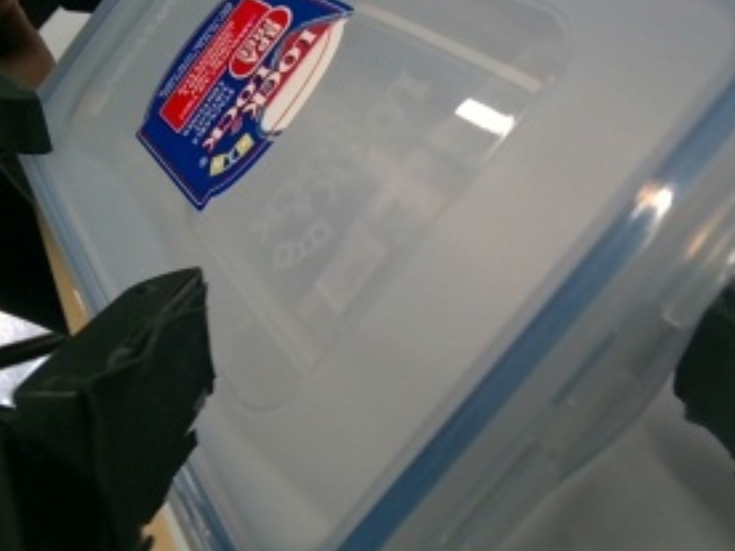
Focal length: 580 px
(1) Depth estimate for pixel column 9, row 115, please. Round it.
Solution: It's 19 centimetres away.
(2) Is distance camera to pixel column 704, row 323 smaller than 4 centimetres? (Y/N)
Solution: N
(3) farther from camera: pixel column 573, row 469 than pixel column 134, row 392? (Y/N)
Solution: Y
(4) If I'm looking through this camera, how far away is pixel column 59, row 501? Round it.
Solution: About 6 centimetres from the camera.
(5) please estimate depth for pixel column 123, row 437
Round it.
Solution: Looks like 7 centimetres.
